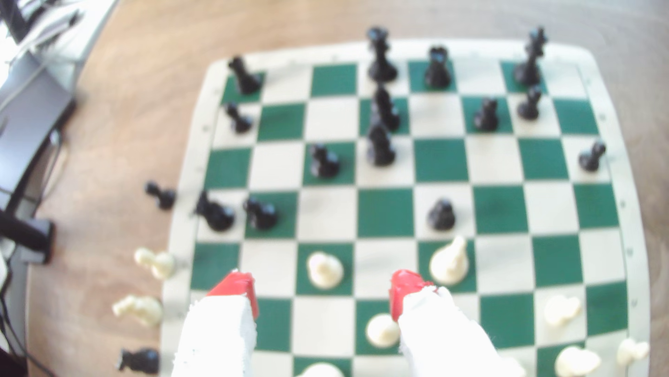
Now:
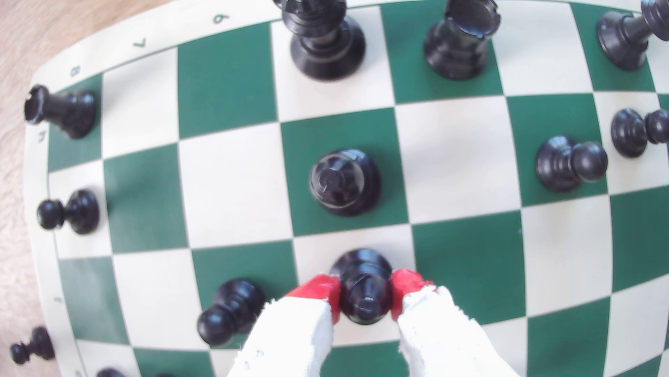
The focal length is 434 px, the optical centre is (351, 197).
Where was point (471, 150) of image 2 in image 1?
[440, 117]
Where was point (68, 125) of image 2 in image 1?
[242, 84]
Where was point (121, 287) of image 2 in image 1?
[253, 164]
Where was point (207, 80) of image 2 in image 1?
[326, 81]
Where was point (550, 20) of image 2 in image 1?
[486, 70]
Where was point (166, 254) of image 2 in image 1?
[288, 148]
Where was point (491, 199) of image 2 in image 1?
[448, 136]
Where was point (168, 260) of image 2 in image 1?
[289, 150]
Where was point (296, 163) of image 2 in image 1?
[362, 115]
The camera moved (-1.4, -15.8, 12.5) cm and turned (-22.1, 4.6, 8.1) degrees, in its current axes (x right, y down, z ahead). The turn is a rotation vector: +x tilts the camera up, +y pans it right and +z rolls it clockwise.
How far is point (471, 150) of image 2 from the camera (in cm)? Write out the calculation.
Match in image 1: (440, 117)
Lens distortion: small
Without the rotation = (440, 117) rotated by (22.1, -4.6, -8.1) degrees = (389, -89)
Disparity in y = -89 - 150 = -239 px
Pixels from centre = -89 - 197 = -286 px
Depth = (focal length * move down - pixels from centre * move ahead) / disparity = (434 * (-15.8) - (-286) * 12.5) / (-239) = (-6857.2 - (-3575)) / (-239) = -3282.2 / (-239) = 13.7 cm
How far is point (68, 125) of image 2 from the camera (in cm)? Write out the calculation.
Match in image 1: (242, 84)
Lens distortion: too large to triangulate
Depth by eye ≈ 13.2 cm
